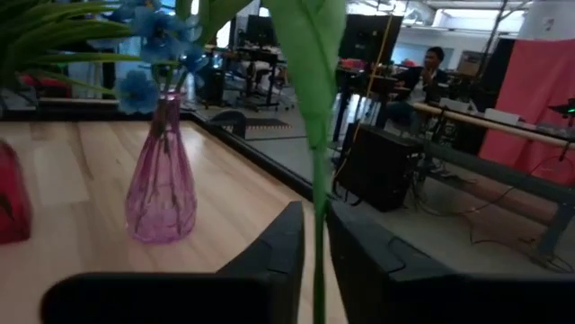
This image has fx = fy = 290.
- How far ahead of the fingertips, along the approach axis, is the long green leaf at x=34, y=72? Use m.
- approx. 0.126 metres
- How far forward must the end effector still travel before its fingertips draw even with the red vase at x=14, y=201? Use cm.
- approx. 12.1 centimetres
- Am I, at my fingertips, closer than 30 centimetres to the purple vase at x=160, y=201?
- yes
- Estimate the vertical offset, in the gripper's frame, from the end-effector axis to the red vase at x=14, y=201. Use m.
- 0.060 metres down
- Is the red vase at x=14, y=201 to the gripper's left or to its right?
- left
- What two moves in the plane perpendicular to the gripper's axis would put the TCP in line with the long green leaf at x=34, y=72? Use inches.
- 7.8 inches left, then 1.7 inches up
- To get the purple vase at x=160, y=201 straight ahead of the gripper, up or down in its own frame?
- down
